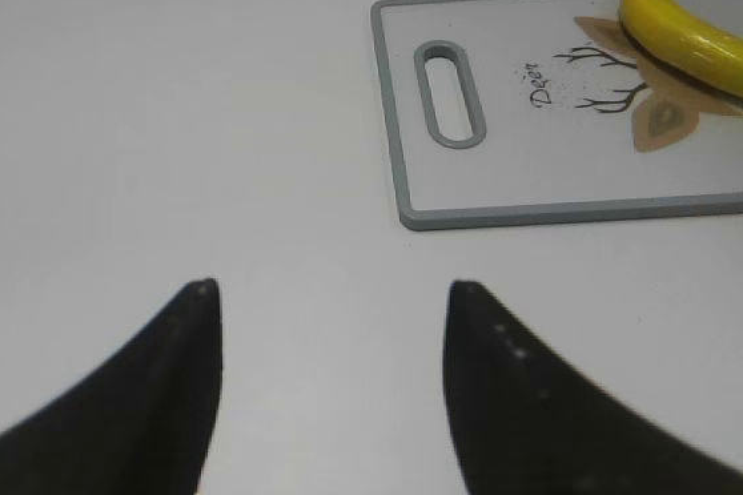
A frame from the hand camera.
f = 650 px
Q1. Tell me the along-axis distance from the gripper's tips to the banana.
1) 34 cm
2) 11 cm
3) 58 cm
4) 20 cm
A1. 1

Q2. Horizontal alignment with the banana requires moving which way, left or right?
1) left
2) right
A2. 2

